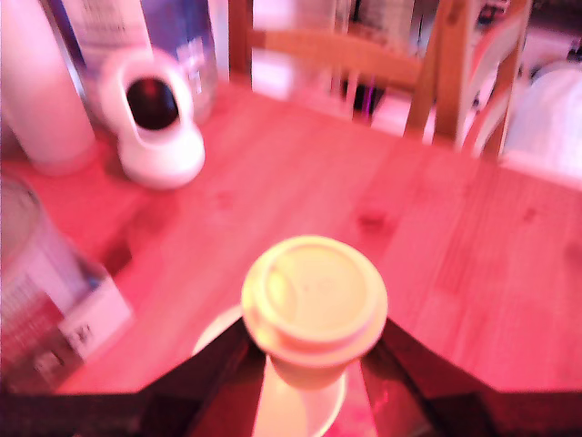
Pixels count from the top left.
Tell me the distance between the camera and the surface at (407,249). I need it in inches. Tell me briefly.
Approximately 14.4 inches.
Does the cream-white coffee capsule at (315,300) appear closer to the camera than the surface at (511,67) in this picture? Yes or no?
yes
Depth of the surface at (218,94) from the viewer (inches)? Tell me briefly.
I'd say 20.9 inches.
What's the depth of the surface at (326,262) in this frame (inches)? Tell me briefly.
4.2 inches from the camera.
